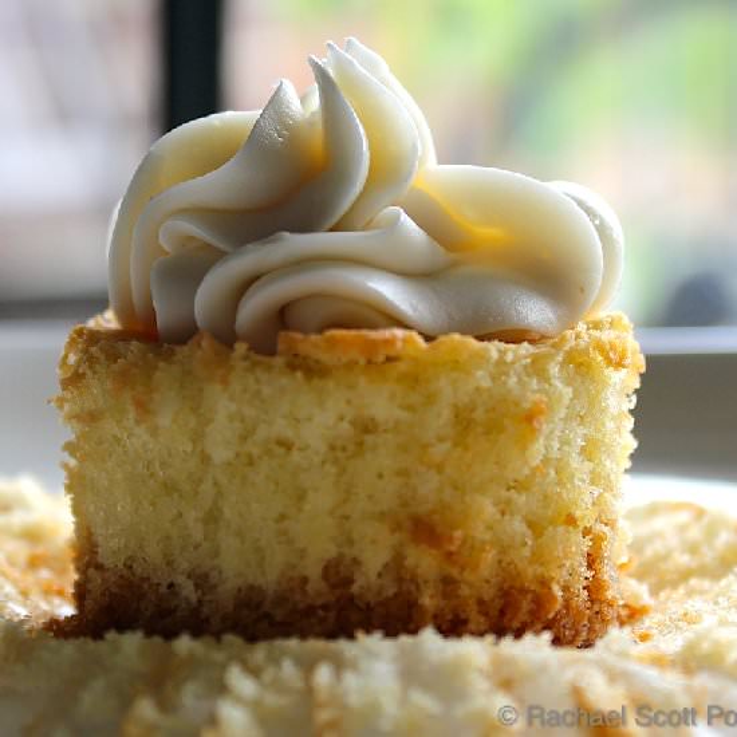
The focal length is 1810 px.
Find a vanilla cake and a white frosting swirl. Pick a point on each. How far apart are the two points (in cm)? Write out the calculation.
Vanilla cake: at (347, 382), depth ≈ 15.2 cm
White frosting swirl: at (347, 224), depth ≈ 16.5 cm
Difference in the image plane ≈ 1.4 cm
Depth difference = 16.5 - 15.2 = 1.3 cm
Straight-line distance = √(difference in the image plane² + depth difference²) = √(1.4² + 1.3²) = 1.9 cm
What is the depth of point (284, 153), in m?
0.166
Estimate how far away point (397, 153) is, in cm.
16.6
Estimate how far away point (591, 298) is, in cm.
16.7
